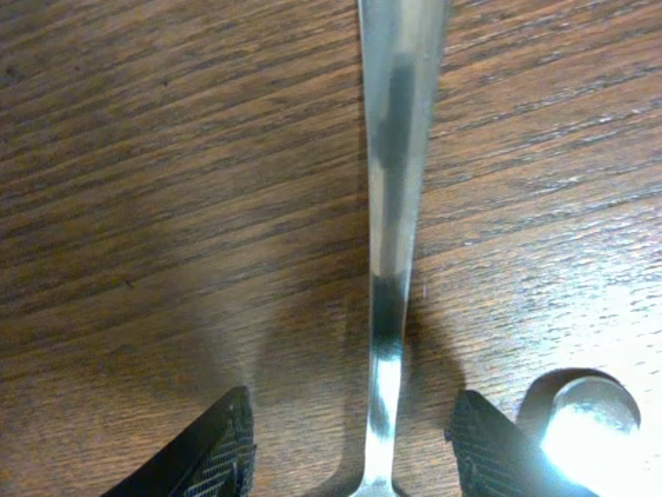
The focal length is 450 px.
What is the depth value of point (546, 361)? Measure in inches.
3.6
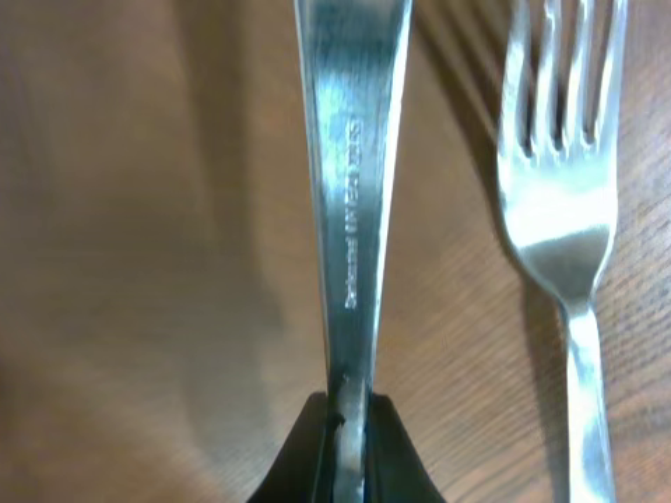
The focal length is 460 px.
What is the depth value of point (63, 291)? Measure in inches.
5.4
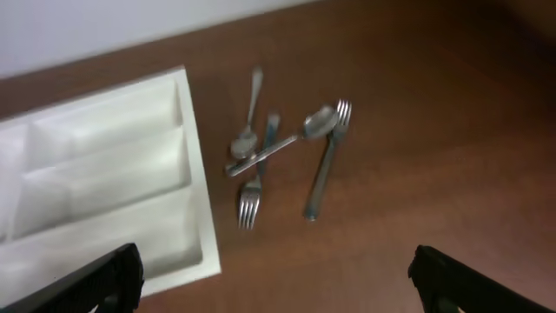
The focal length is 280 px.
What is the depth value of point (304, 57)? Measure in inches.
20.1
